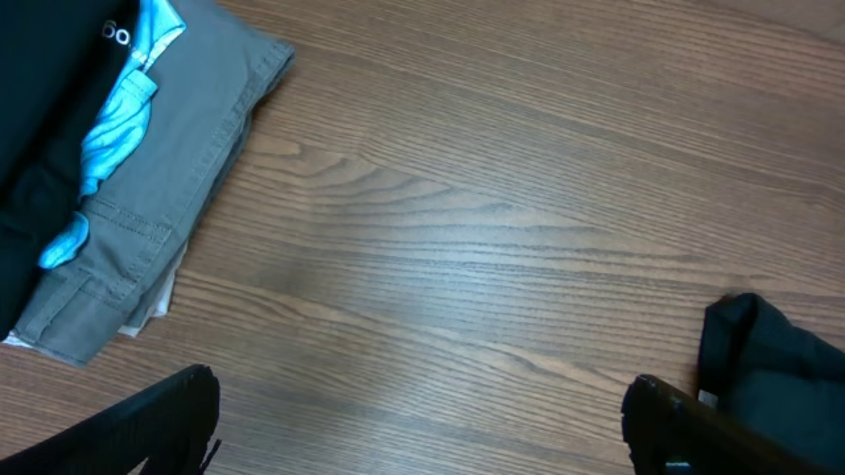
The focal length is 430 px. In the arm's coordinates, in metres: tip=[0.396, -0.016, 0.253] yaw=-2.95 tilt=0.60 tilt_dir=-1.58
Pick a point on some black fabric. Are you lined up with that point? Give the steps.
Black fabric: pixel (770, 368)
Spot straight below the gripper: (378, 320)
Offset right in the image ≈ 0.324 m
Offset up in the image ≈ -0.036 m
Image right, in the arm's axes = (cos(yaw), sin(yaw)) = (cos(-2.95), sin(-2.95)) = (-0.982, -0.190)
Image up, in the arm's axes = (-sin(yaw), cos(yaw)) = (0.190, -0.982)
Move = offset right · image right + offset up · image up = 0.324 · (-0.982, -0.190) + (-0.036) · (0.190, -0.982) = (-0.325, -0.026) m
Target = tip + move = (0.396, -0.016) + (-0.325, -0.026) = (0.071, -0.042) m
Distance to move = √((-0.325)² + (-0.026)²) = 0.326 m
Lined up (within 0.02 m)? 0.326 ≥ 0.02, so no
